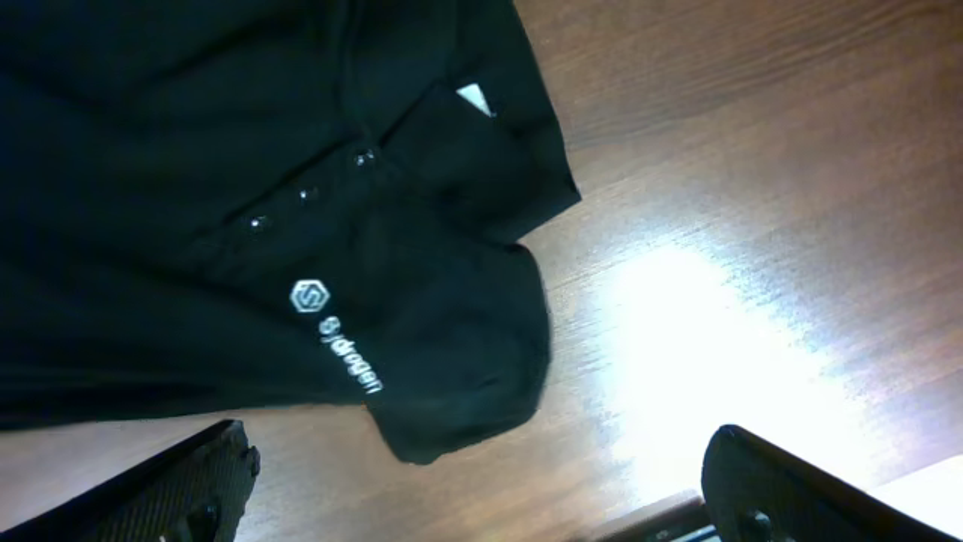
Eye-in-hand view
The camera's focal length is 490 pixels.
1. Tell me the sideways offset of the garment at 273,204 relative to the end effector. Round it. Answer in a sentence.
Measured sideways from the fingers, the position of the garment at 273,204 is 5 in left.
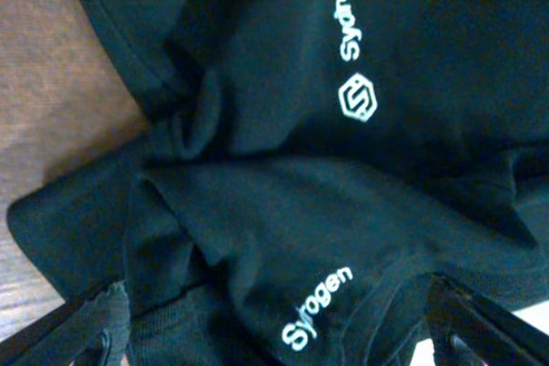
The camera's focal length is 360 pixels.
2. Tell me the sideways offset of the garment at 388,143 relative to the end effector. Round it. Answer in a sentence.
Measured sideways from the fingers, the position of the garment at 388,143 is 2 in right.
